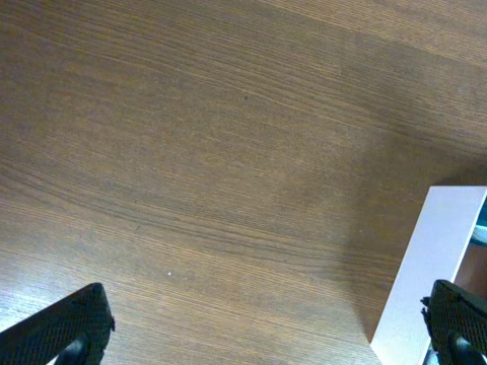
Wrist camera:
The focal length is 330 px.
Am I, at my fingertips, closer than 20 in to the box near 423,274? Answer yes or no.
yes
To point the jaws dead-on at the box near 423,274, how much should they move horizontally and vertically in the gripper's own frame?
right 5.7 in / down 5.7 in
